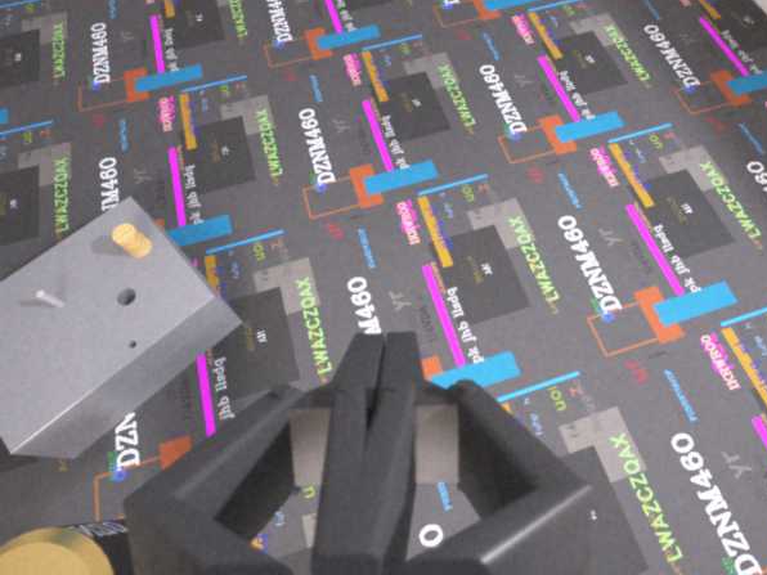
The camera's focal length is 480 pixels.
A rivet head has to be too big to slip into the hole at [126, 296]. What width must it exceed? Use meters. Approx. 0.01 m.
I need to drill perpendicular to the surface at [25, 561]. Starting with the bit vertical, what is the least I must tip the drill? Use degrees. Approx. 0 degrees.
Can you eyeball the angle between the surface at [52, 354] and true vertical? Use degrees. Approx. 90 degrees.
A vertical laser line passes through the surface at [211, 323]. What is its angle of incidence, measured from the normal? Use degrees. Approx. 90 degrees.
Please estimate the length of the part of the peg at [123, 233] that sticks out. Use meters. Approx. 0.02 m.
